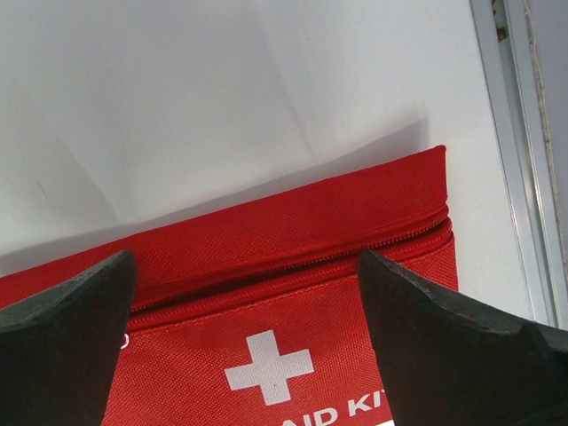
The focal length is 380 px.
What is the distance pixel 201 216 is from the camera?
143 mm

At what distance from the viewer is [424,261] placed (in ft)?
0.510

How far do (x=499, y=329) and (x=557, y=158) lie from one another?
17.1cm

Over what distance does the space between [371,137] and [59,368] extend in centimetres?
13.7

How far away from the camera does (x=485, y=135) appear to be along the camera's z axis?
0.176 m

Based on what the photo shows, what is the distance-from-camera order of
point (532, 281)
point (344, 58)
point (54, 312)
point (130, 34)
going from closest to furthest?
point (54, 312) → point (130, 34) → point (344, 58) → point (532, 281)

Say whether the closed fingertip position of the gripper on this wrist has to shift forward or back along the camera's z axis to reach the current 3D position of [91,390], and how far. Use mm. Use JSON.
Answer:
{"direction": "back", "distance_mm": 47}

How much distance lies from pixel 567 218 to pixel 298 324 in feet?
0.557

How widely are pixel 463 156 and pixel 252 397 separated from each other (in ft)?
0.457

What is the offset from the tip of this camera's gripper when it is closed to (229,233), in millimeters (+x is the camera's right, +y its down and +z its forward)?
(-6, -9, -4)

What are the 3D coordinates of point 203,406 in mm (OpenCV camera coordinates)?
(-34, 81, 157)

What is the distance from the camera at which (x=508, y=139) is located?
0.194m

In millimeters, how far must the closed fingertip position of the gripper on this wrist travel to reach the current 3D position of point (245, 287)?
12

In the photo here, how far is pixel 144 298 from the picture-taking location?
0.471ft

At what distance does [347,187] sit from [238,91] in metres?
0.055

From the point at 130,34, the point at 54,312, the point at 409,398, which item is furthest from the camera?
the point at 130,34

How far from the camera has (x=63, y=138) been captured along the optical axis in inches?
5.27

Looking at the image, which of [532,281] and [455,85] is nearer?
[455,85]

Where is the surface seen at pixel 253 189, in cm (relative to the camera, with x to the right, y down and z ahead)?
(-1.3, -1.0, 15.8)

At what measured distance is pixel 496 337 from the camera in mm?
71

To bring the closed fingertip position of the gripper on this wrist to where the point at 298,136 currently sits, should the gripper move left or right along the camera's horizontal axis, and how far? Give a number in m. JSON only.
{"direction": "right", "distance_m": 0.021}

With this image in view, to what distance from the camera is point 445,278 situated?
161mm

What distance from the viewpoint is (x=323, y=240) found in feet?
0.486

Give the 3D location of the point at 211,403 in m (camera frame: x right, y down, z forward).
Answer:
(-0.030, 0.080, 0.157)

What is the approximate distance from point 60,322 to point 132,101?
8.5 centimetres

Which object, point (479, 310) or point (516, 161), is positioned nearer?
point (479, 310)
